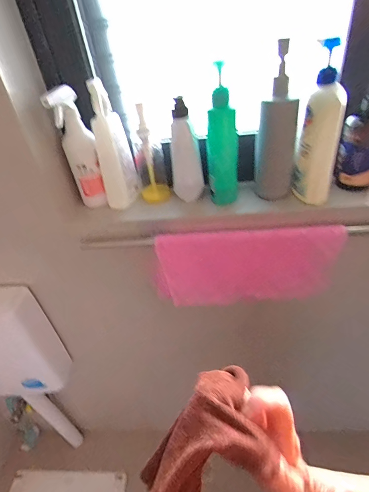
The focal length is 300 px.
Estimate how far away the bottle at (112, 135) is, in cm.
59.7
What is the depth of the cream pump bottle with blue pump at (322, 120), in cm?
52.9
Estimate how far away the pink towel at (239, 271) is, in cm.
65.2
